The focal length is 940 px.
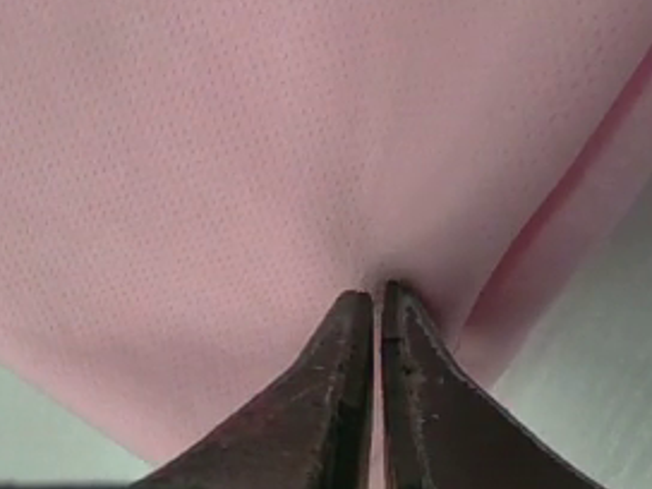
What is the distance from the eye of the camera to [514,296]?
5.71 inches

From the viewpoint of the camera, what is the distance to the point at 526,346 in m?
0.15

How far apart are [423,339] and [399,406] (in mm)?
19

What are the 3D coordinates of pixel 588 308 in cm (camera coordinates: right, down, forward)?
(4.0, 1.0, 14.0)

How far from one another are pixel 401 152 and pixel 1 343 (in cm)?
10.0

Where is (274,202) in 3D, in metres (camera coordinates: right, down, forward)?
(-0.008, -0.007, 0.153)

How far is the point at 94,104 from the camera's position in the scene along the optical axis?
162mm

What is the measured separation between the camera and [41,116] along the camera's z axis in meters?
0.17

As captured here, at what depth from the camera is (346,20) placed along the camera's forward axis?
13.3cm

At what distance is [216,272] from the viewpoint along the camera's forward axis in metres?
0.16

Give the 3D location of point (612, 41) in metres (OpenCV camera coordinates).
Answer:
(0.036, -0.025, 0.114)

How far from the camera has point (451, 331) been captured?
150mm

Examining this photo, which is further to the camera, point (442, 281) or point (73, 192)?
point (73, 192)

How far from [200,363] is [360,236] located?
0.04m

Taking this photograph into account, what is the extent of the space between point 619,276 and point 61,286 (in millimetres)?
102

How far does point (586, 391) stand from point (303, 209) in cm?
5.3

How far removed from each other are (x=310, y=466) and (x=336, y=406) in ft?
0.05

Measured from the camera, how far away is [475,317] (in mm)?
149

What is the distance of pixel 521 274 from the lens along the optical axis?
5.60 inches
